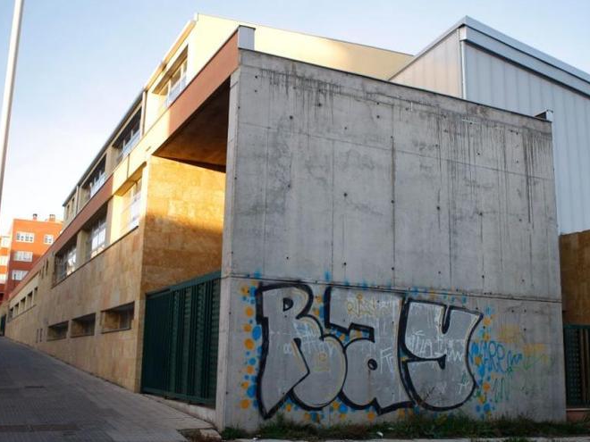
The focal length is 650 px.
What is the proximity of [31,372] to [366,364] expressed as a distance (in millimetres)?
13397

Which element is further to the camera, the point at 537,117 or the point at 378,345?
the point at 537,117

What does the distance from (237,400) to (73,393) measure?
254 inches

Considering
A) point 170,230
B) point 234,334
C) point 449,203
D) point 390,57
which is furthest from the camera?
point 390,57

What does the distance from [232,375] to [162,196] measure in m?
7.59

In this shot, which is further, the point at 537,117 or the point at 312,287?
the point at 537,117

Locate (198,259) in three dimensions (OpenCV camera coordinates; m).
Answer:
(-2.50, 1.00, 16.90)

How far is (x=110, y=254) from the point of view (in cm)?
2024

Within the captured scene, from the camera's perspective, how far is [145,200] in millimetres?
16590

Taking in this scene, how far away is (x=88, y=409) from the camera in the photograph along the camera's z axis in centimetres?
1237

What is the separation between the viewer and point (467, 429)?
11.6m

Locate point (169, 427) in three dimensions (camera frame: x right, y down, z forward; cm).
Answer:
(-206, 339, 1065)

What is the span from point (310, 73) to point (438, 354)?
5747 millimetres

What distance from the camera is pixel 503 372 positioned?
1273 cm

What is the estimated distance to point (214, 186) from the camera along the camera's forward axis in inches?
691

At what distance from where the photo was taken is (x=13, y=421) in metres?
10.6

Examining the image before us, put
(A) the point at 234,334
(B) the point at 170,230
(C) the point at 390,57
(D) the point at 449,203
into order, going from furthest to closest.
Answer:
1. (C) the point at 390,57
2. (B) the point at 170,230
3. (D) the point at 449,203
4. (A) the point at 234,334

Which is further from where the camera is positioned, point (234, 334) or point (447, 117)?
point (447, 117)

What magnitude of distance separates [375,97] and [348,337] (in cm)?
471

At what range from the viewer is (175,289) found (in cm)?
1435

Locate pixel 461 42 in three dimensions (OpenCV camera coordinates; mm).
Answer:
(4047, -4342, 15903)

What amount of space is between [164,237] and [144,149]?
2801mm

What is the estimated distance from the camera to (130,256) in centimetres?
1761
